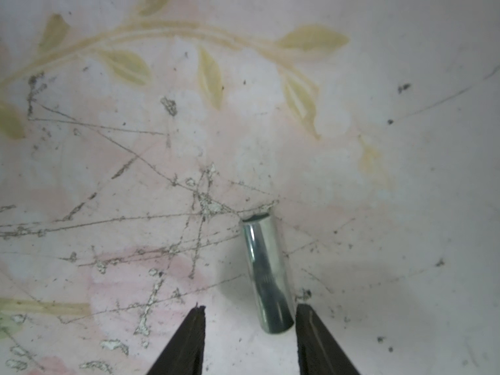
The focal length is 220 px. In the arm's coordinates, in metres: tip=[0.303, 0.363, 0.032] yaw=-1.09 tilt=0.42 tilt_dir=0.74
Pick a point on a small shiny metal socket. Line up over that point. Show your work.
Small shiny metal socket: pixel (265, 272)
Where the gripper would land: (252, 305)
Offset right in the image: about 0.007 m
Offset up in the image: about 0.017 m
Image right, in the arm's axes = (cos(yaw), sin(yaw)) = (cos(-1.09), sin(-1.09)) = (0.462, -0.887)
Image up, in the arm's axes = (-sin(yaw), cos(yaw)) = (0.887, 0.462)
Move = offset right * image right + offset up * image up = 0.007 * (0.462, -0.887) + 0.017 * (0.887, 0.462) = (0.018, 0.002) m
Target = tip + move = (0.303, 0.363) + (0.018, 0.002) = (0.321, 0.365) m
Distance to move = sqrt(0.018^2 + 0.002^2) = 0.018 m
Lined up before moving (within 0.02 m)? 0.018 < 0.02, so yes
